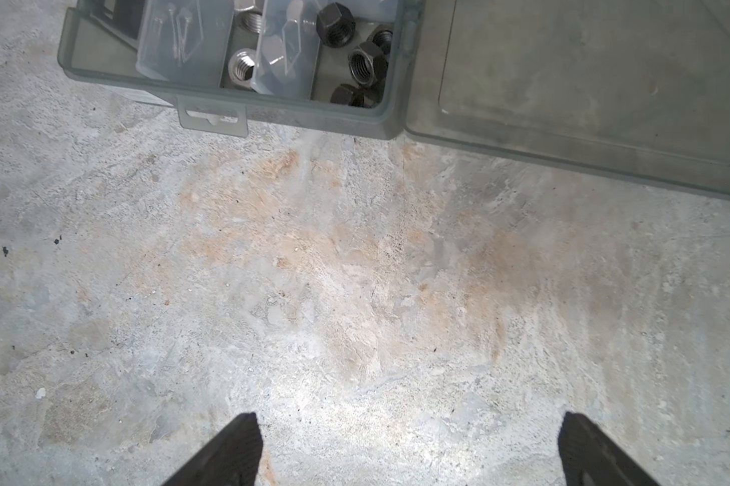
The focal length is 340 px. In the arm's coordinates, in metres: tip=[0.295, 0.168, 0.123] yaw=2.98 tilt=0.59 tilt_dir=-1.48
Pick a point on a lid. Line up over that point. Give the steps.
Lid: pixel (616, 43)
Going straight down, the gripper lands at: (435, 348)
Gap right in the picture ≈ 0.108 m
Gap up in the picture ≈ 0.165 m
Picture right, in the arm's axes = (cos(yaw), sin(yaw)) = (cos(2.98), sin(2.98)) = (-0.987, 0.161)
Picture up, in the arm's axes = (-sin(yaw), cos(yaw)) = (-0.161, -0.987)
Move = gap right * picture right + gap up * picture up = 0.108 * (-0.987, 0.161) + 0.165 * (-0.161, -0.987) = (-0.133, -0.145) m
Target = tip + move = (0.295, 0.168) + (-0.133, -0.145) = (0.162, 0.023) m
Distance to move = sqrt((-0.133)^2 + (-0.145)^2) = 0.197 m
Lined up to begin with (within 0.02 m)? 0.197 >= 0.02, so no
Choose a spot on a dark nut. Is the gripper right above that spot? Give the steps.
Dark nut: pixel (335, 20)
Going straight down, the gripper lands at: (435, 348)
Gap right in the picture ≈ -0.054 m
Gap up in the picture ≈ 0.181 m
Picture right, in the arm's axes = (cos(yaw), sin(yaw)) = (cos(2.98), sin(2.98)) = (-0.987, 0.161)
Picture up, in the arm's axes = (-sin(yaw), cos(yaw)) = (-0.161, -0.987)
Move = gap right * picture right + gap up * picture up = -0.054 * (-0.987, 0.161) + 0.181 * (-0.161, -0.987) = (0.024, -0.187) m
Target = tip + move = (0.295, 0.168) + (0.024, -0.187) = (0.319, -0.019) m
Distance to move = sqrt(0.024^2 + (-0.187)^2) = 0.189 m
Lined up (within 0.02 m)? 0.189 >= 0.02, so no
